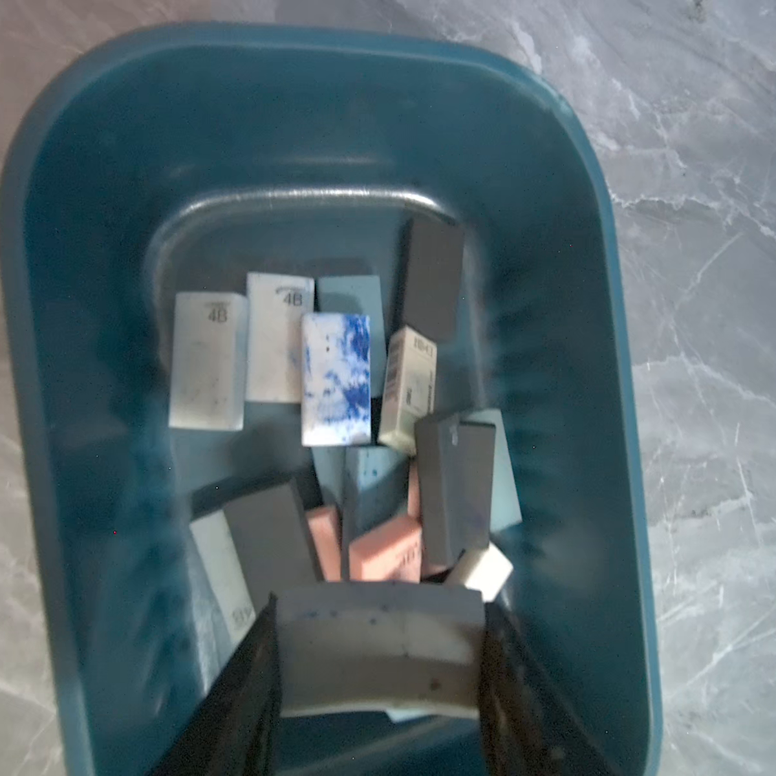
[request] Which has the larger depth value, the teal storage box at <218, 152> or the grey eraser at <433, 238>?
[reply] The grey eraser
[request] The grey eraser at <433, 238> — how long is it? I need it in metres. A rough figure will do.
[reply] About 0.05 m
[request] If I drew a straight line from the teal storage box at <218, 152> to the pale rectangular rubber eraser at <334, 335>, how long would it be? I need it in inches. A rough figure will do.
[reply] About 3 in
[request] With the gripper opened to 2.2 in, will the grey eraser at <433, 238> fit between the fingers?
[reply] Yes
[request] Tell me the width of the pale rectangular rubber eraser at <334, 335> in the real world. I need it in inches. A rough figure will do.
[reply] About 1 in
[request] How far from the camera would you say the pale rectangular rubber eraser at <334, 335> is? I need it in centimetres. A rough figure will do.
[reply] About 15 cm
